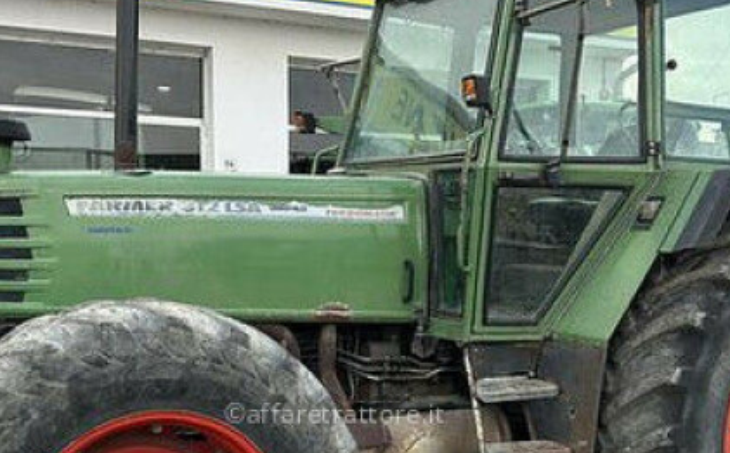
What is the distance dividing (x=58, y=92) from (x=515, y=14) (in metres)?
7.23

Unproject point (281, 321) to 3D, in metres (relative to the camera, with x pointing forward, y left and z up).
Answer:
(3.80, 0.29, -0.33)

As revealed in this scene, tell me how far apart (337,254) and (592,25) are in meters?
1.23

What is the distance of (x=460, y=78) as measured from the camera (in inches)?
160

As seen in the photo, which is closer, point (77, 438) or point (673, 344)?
point (77, 438)

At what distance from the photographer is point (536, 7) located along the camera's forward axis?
3782 mm

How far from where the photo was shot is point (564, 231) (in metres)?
3.87

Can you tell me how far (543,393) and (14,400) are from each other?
1.78m

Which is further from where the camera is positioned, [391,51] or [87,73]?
[87,73]

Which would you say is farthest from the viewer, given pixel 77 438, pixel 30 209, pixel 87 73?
pixel 87 73

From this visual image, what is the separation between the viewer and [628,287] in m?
3.65

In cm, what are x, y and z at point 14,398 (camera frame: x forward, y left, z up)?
(268, 86, -42)

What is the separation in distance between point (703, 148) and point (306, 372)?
6.35 feet

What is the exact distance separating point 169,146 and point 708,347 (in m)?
7.87

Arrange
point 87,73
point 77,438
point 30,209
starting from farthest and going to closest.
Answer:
point 87,73 → point 30,209 → point 77,438

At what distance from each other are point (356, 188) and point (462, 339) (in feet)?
2.12

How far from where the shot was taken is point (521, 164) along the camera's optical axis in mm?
3761

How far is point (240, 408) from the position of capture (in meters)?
2.89

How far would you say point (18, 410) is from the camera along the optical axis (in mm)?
2676

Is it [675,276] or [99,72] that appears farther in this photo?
[99,72]

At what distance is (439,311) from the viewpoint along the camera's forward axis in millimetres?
3893

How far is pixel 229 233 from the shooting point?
3687 mm

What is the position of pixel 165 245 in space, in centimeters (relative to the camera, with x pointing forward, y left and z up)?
(362, 66, -7)
